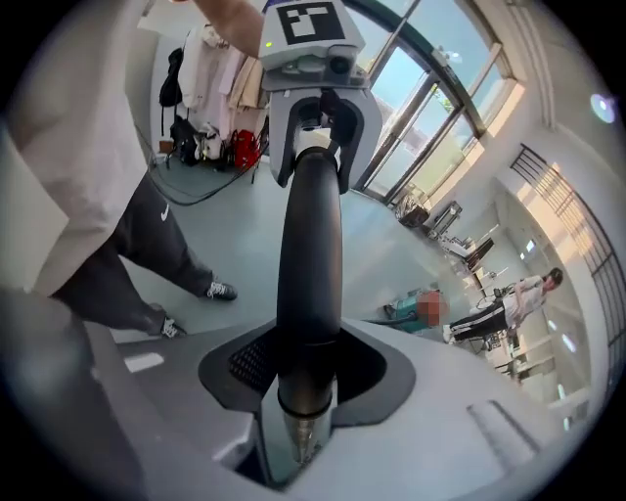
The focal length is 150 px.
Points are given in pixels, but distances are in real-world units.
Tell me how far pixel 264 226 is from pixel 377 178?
2257 mm

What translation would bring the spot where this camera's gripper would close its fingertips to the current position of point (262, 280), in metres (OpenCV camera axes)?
(-0.307, 0.184, 0.843)

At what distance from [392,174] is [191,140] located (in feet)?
9.98

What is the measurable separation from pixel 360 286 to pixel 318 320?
130.8cm

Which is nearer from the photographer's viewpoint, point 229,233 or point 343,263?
point 229,233

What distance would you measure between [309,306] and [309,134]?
2.37 metres

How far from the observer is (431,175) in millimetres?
2397

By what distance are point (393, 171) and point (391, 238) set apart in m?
1.28

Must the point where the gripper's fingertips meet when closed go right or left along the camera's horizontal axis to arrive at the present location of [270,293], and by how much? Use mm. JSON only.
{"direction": "left", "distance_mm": 247}

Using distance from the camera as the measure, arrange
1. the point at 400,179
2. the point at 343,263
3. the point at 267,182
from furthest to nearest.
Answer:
the point at 400,179, the point at 267,182, the point at 343,263

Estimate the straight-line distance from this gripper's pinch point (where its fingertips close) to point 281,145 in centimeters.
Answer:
14.6

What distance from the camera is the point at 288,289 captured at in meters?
0.07

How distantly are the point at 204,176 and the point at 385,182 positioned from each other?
2.87 metres

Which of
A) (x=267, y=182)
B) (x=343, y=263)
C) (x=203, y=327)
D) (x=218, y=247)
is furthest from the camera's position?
(x=267, y=182)

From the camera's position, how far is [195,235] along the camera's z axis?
92.6 centimetres

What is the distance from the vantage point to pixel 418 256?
84.33 inches

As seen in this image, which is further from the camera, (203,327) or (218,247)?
(218,247)

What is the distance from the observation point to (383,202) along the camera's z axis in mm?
2825

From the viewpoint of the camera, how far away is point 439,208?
2707mm

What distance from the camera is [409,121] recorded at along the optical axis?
5.268 ft

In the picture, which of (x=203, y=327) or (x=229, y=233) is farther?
(x=229, y=233)

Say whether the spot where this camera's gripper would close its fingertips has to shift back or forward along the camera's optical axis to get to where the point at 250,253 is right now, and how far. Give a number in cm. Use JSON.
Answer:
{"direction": "forward", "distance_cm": 92.2}

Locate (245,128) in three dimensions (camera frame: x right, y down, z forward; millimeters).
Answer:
(-695, -1249, 1278)

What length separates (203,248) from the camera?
0.90 m

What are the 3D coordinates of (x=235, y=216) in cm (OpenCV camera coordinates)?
(-63.7, -24.0, 118.0)

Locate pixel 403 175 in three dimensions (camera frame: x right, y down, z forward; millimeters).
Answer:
(1774, -1310, 2386)

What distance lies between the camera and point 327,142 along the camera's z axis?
1.91 m
